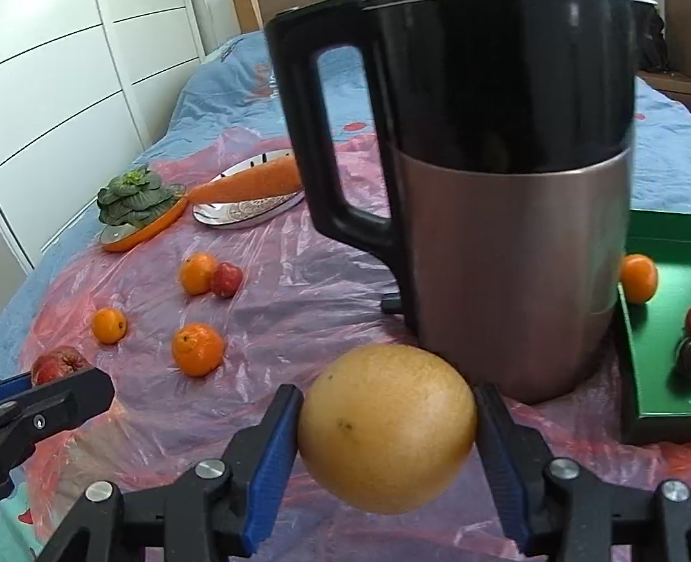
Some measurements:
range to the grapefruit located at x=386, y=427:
9.2 cm
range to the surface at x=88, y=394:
12.9 cm
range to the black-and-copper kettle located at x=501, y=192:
15.1 cm
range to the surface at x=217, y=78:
117.7 cm
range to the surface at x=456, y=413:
9.7 cm
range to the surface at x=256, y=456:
8.4 cm
